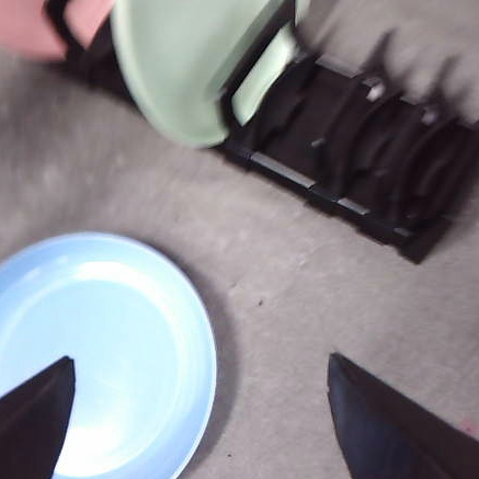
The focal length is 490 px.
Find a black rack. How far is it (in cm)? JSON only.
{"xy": [318, 152], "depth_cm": 32.9}
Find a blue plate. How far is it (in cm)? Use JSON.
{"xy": [97, 298], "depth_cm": 37.6}
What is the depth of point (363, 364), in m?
0.35
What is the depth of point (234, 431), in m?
0.34
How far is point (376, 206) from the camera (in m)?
0.35
